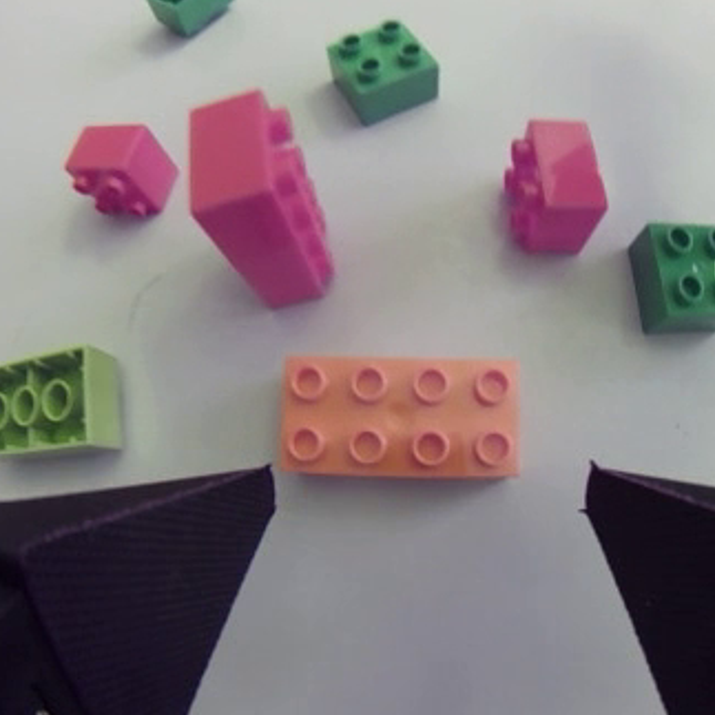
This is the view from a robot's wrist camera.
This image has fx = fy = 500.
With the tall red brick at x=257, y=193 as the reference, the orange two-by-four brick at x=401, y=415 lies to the right in the picture.
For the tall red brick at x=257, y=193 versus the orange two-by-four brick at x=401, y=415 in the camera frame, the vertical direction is up.
